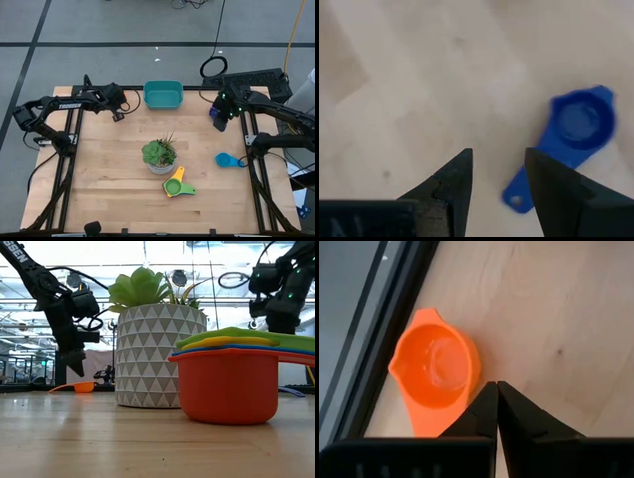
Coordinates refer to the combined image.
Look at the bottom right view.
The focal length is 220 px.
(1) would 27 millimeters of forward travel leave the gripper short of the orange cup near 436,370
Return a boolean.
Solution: true
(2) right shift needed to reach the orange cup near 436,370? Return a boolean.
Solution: false
